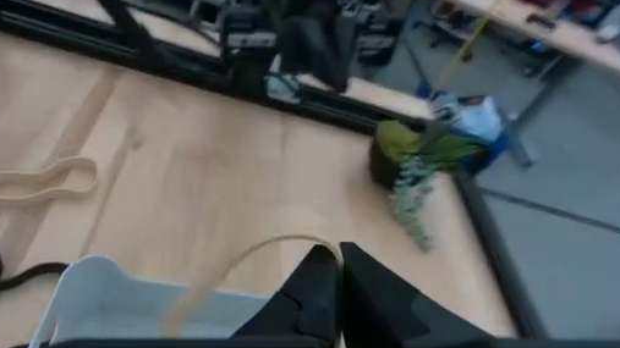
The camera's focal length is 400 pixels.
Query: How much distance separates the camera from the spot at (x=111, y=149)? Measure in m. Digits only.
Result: 0.433
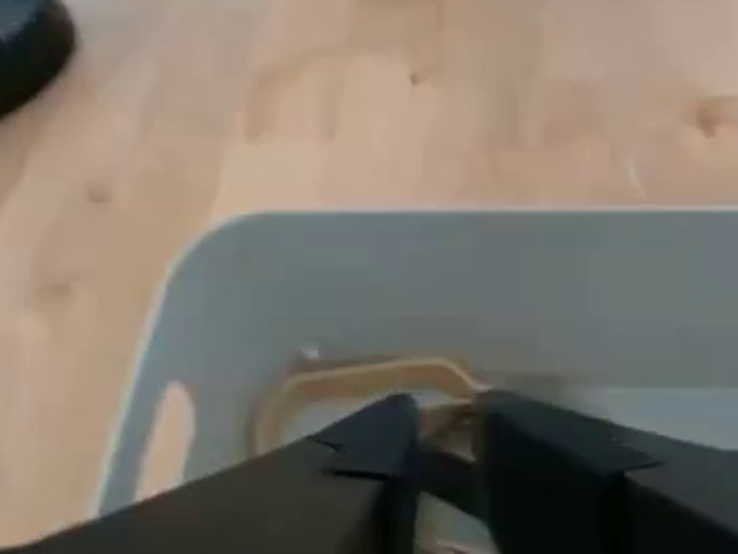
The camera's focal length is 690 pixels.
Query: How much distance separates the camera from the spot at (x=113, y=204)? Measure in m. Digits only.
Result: 0.294
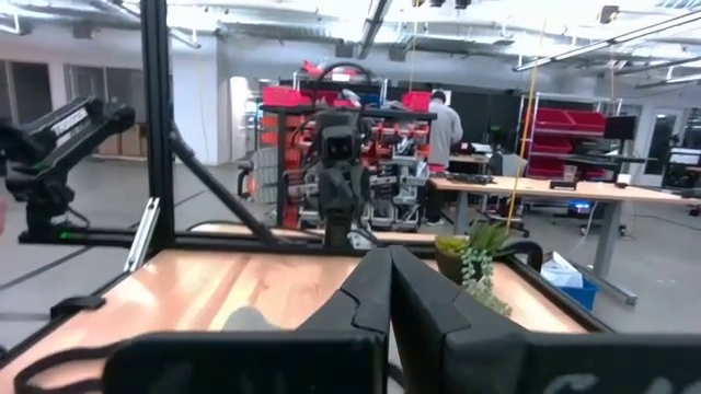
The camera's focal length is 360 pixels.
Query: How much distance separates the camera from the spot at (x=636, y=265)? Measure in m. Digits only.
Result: 3.044
